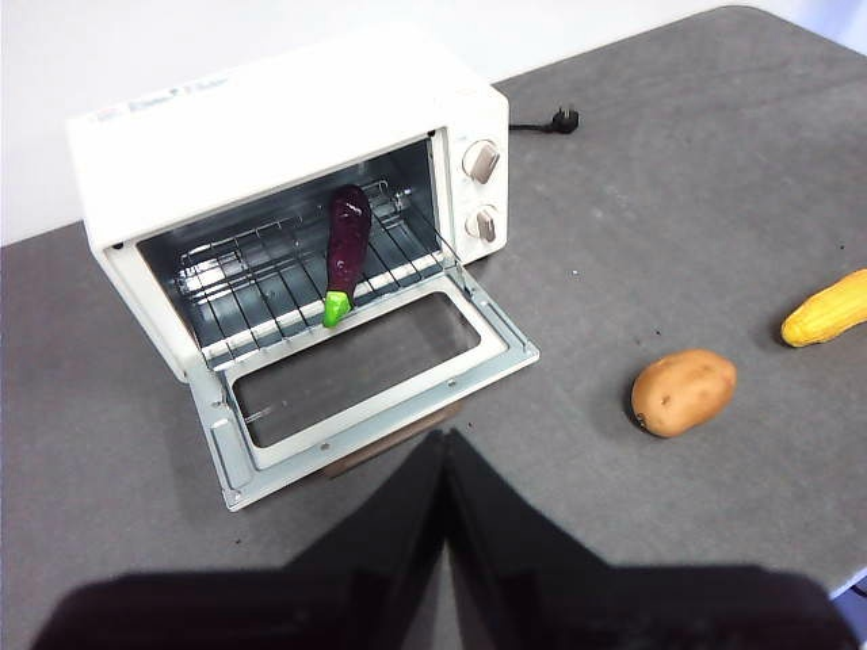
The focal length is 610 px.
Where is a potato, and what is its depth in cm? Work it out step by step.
Pixel: (684, 386)
Edge pixels: (634, 414), (733, 365)
Size in the image = sqrt((733 - 634)^2 + (414 - 365)^2) = 110 px
True size ≈ 9.2 cm
Depth = focal length * true size / size in the image = 610 * 9.2 / 110 = 51.0 cm
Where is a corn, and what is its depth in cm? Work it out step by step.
Pixel: (835, 310)
Edge pixels: (818, 292), (840, 333)
Size in the image = sqrt((840 - 818)^2 + (333 - 292)^2) = 47 px
True size ≈ 4.2 cm
Depth = focal length * true size / size in the image = 610 * 4.2 / 47 = 54.5 cm
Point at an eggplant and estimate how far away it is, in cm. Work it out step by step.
Pixel: (350, 213)
Edge pixels: (326, 255), (363, 257)
Size in the image = sqrt((363 - 326)^2 + (257 - 255)^2) = 37 px
True size ≈ 3.3 cm
Depth = focal length * true size / size in the image = 610 * 3.3 / 37 = 54.4 cm
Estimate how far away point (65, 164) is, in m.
0.760
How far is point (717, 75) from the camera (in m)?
0.917
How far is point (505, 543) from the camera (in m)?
0.083
